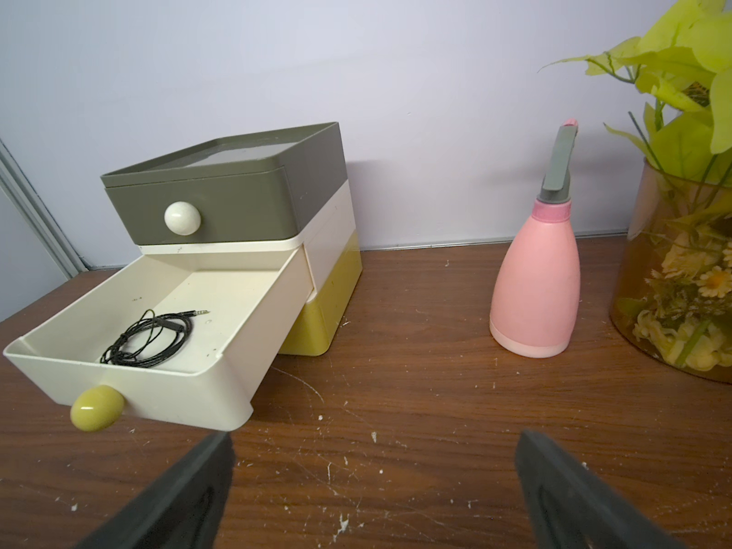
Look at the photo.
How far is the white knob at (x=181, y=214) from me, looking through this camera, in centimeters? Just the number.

28.8

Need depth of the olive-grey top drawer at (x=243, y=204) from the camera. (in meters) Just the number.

0.286

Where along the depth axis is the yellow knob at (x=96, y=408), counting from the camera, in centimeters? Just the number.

21.9

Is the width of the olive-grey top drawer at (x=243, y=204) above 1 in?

Yes

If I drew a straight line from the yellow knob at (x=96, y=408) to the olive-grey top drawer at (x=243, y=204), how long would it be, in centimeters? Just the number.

18.3

